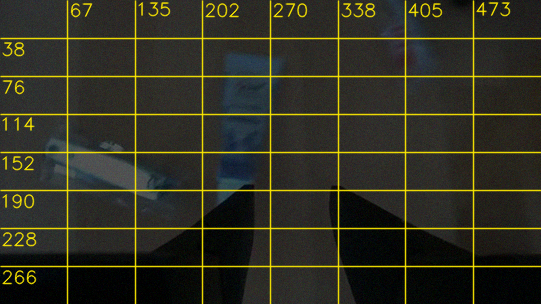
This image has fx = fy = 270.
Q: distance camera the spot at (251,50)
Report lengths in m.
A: 0.18 metres
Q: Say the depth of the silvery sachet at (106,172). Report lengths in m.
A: 0.16 metres
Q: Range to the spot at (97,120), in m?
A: 0.17 metres
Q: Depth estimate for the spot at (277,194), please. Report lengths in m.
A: 0.17 metres
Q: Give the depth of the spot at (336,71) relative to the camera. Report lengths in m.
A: 0.18 metres
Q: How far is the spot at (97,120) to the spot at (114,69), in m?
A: 0.03 metres
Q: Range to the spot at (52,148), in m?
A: 0.17 metres
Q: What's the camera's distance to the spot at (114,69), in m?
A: 0.17 metres
